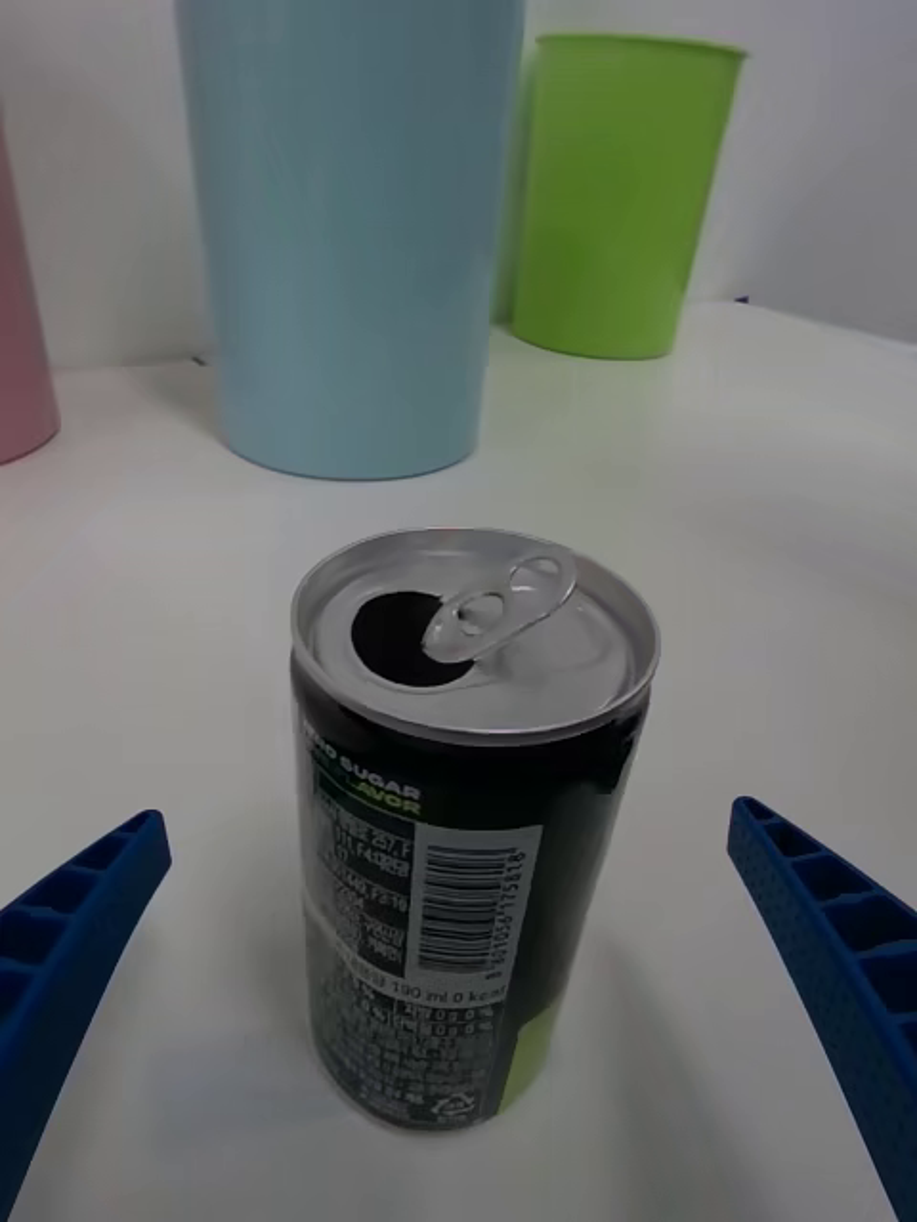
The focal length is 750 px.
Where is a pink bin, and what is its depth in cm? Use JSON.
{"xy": [27, 396], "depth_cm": 38.8}
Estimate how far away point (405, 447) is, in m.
0.40
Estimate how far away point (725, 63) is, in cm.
53.9
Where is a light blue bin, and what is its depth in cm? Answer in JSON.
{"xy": [348, 197], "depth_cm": 32.2}
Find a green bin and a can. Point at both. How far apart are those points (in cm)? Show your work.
Green bin: pixel (621, 159), depth ≈ 56.7 cm
Can: pixel (463, 753), depth ≈ 8.9 cm
Difference across the image ≈ 38.5 cm
Depth difference = 56.7 − 8.9 = 47.8 cm
Straight-line distance = √(difference across the image² + depth difference²) = √(38.5² + 47.8²) = 61.4 cm
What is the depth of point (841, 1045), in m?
0.10
